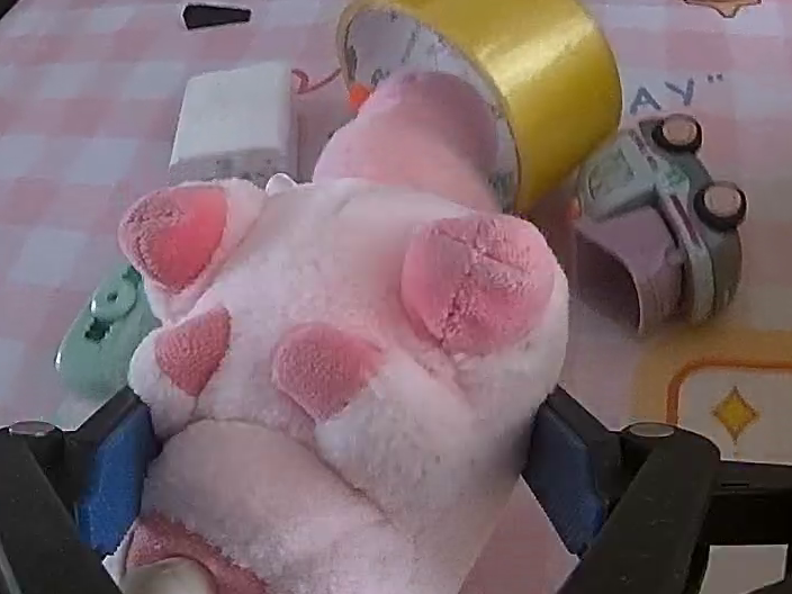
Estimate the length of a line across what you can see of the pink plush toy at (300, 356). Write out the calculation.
Physical span ≈ 6.6 cm
Edges: (133, 359), (564, 353)
Span in pixels = √((564 − 133)² + (359 − 353)²) = 431 px
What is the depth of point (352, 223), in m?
0.128
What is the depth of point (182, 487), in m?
0.113
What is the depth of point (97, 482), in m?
0.101
